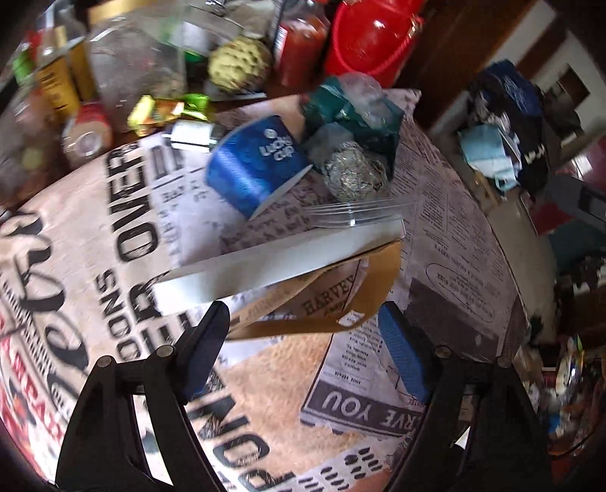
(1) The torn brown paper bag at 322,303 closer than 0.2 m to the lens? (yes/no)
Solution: Yes.
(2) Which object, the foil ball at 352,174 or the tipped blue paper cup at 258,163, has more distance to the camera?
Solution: The foil ball.
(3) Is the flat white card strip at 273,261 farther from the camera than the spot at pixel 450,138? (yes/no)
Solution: No.
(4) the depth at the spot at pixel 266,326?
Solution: Maybe 0.143 m.
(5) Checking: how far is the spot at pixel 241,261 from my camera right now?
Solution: 0.117 m or so.
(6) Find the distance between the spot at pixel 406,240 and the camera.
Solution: Estimated at 0.196 m.
